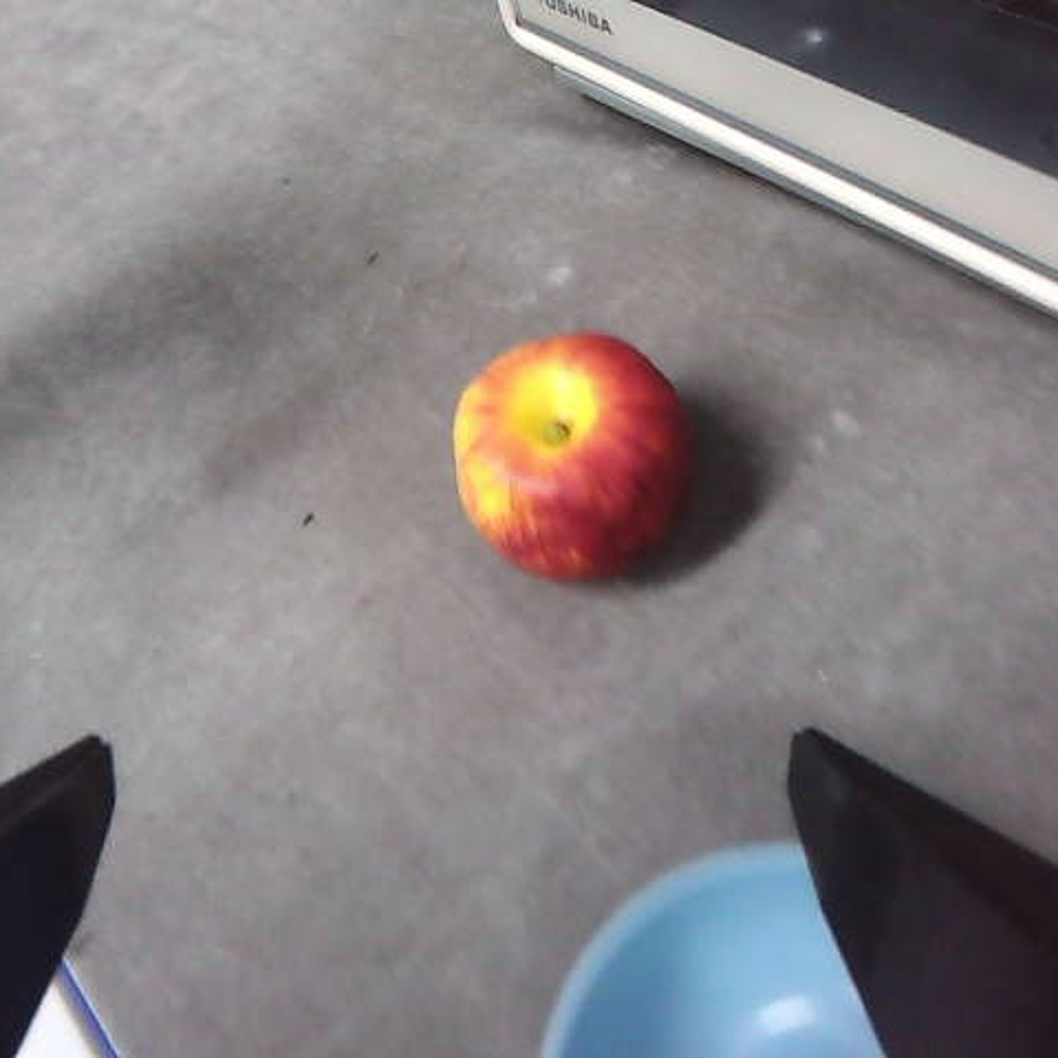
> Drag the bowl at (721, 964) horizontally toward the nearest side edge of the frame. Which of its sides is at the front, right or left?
Right
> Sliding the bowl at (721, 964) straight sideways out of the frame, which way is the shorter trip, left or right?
Right
